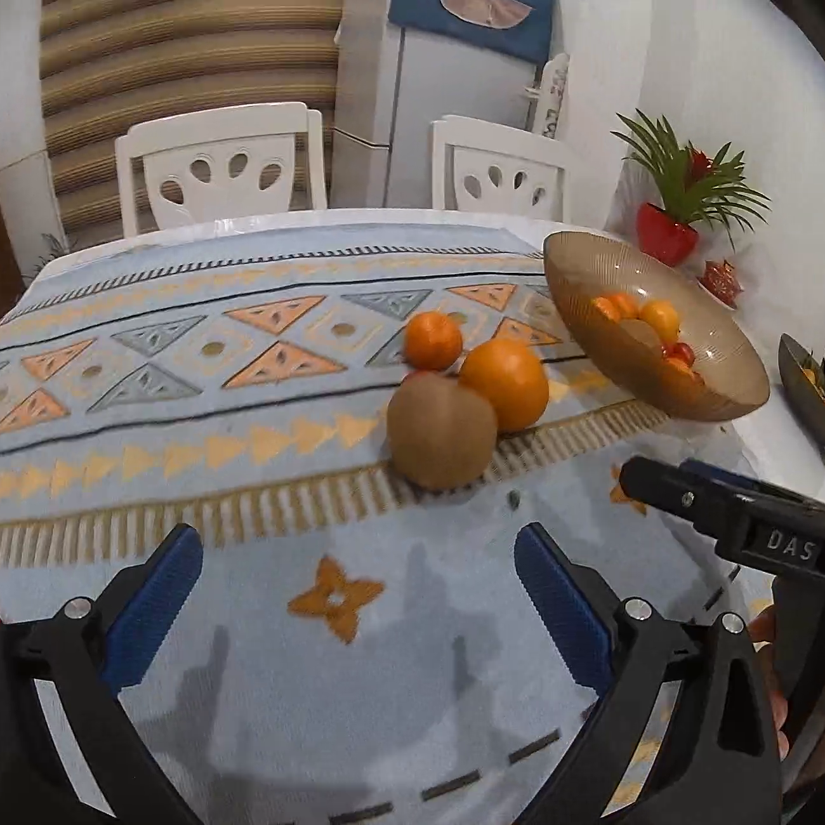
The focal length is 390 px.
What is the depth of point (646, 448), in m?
0.242
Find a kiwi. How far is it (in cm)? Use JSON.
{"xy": [442, 428], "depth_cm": 18.2}
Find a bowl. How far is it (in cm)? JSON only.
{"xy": [586, 268], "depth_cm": 36.5}
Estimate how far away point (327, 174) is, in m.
1.511
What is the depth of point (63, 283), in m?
0.354
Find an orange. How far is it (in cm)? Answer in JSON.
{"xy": [502, 370], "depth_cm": 21.0}
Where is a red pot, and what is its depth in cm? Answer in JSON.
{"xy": [664, 238], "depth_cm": 55.7}
